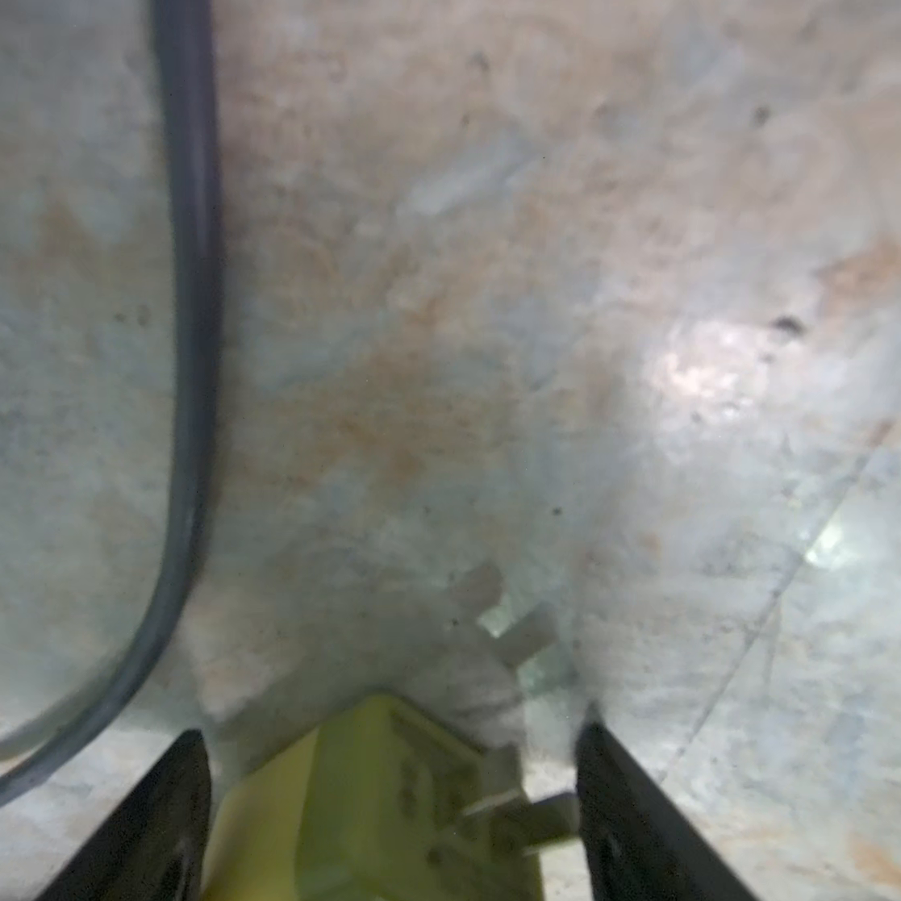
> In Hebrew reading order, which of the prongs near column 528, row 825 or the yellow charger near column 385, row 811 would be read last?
the yellow charger
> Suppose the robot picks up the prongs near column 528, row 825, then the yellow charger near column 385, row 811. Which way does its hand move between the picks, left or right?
left
